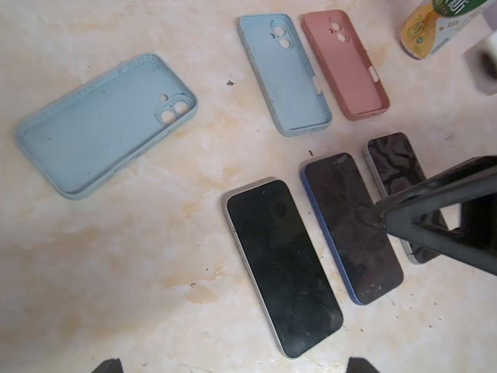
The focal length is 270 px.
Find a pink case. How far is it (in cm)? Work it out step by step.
Position in the image: (344, 60)
Edges: (320, 11), (371, 116)
Span in pixels = √((371 - 320)² + (116 - 11)²) = 117 px
Actual span ≈ 15.4 cm
Distance from the camera = focal length · actual span / span in pixels = 270 · 15.4 / 117 = 35.5 cm
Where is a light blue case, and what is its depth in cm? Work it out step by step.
Position in the image: (281, 65)
Edges: (260, 14), (308, 132)
Span in pixels = √((308 - 260)² + (132 - 14)²) = 127 px
Actual span ≈ 15.3 cm
Distance from the camera = focal length · actual span / span in pixels = 270 · 15.3 / 127 = 32.5 cm
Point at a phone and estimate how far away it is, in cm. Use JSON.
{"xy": [300, 305], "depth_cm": 25.1}
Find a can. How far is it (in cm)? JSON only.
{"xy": [450, 7], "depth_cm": 35.1}
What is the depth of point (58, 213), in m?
0.217
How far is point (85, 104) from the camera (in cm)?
24.6
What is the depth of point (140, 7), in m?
0.291
